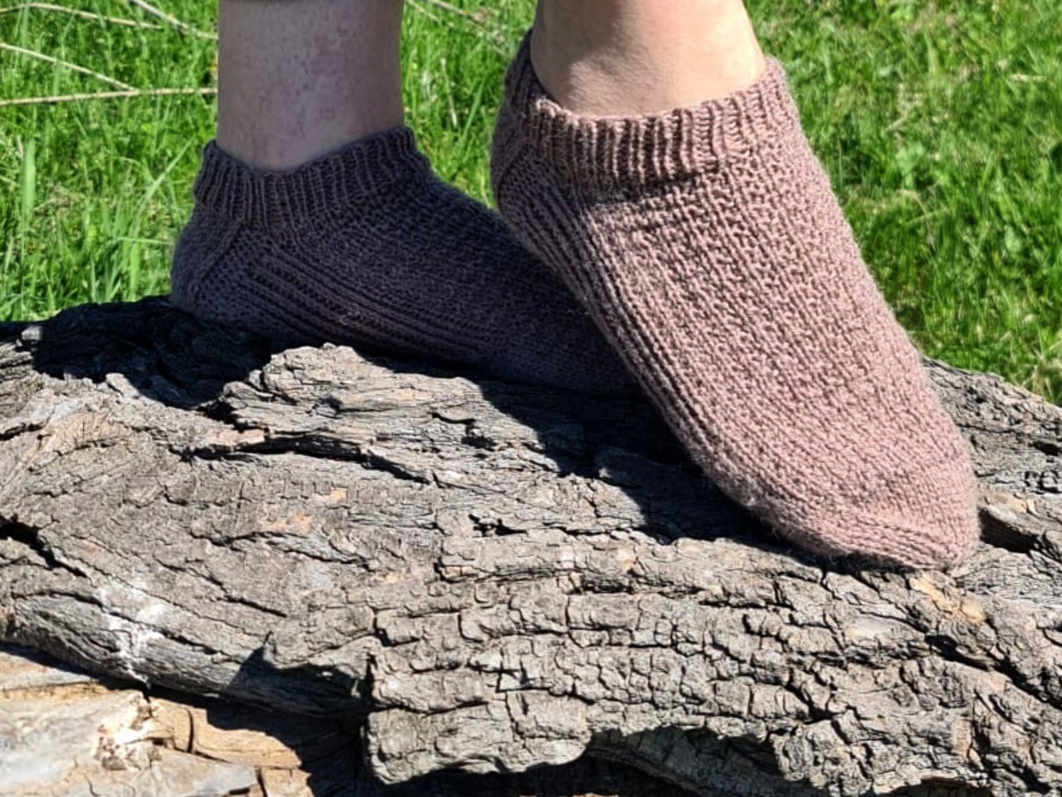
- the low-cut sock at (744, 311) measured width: 3.4 inches
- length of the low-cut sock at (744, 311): 8.8 inches
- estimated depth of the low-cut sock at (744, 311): 30.6 inches
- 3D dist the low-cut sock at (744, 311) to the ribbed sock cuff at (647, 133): 2.7 inches
